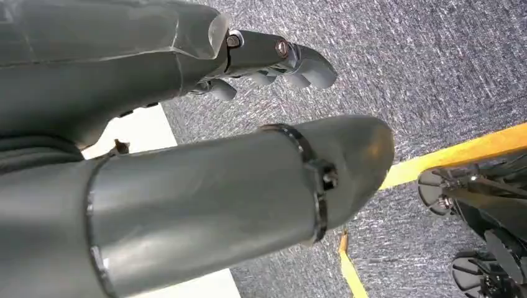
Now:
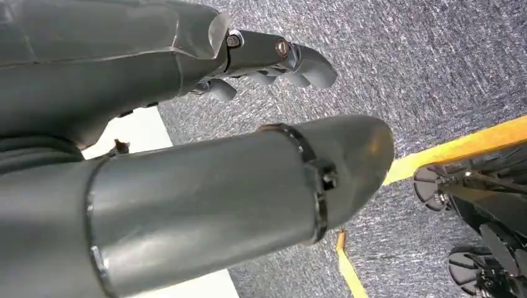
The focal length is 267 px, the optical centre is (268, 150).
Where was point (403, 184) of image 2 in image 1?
[407, 187]
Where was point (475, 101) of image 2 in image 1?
[482, 105]
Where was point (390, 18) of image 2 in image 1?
[397, 19]
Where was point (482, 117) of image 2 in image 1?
[489, 121]
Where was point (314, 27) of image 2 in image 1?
[319, 28]
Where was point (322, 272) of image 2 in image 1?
[324, 274]
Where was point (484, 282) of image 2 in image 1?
[488, 289]
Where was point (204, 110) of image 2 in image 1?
[208, 109]
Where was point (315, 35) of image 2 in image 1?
[320, 36]
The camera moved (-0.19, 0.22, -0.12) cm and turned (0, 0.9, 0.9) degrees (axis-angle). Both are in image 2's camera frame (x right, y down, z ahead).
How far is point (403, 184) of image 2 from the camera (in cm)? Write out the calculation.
Same point in image 1: (407, 187)
Lens distortion: small
Corrected for the turn = (407, 187) rotated by (0, -0.9, -0.9) degrees = (402, 185)
Parallax in x = 402 − 403 = -1 px, too small to triangulate
Estimated depth ≈ 80.7 cm
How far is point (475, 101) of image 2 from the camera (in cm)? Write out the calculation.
Same point in image 1: (482, 105)
Lens distortion: small
Corrected for the turn = (482, 105) rotated by (0, -0.9, -0.9) degrees = (474, 102)
Parallax in x = 474 − 475 = -1 px, too small to triangulate
Estimated depth ≈ 64.6 cm
